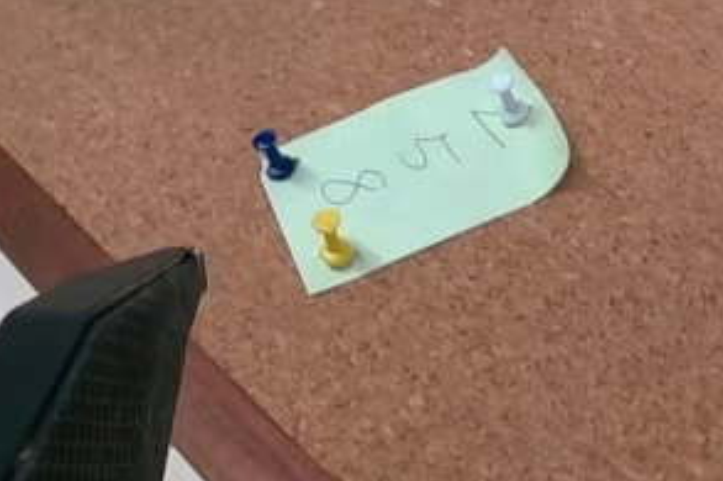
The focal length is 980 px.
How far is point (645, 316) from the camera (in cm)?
21.1
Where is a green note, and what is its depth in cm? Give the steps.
Position in the image: (425, 168)
Edges: (281, 228), (553, 111)
Apparent span = sqrt((553 - 281)^2 + (228 - 111)^2) = 296 px
Actual span ≈ 7.5 cm
Distance from the camera = focal length * actual span / apparent span = 980 * 7.5 / 296 = 24.8 cm
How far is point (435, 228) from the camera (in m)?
0.234
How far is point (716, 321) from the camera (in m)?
0.208
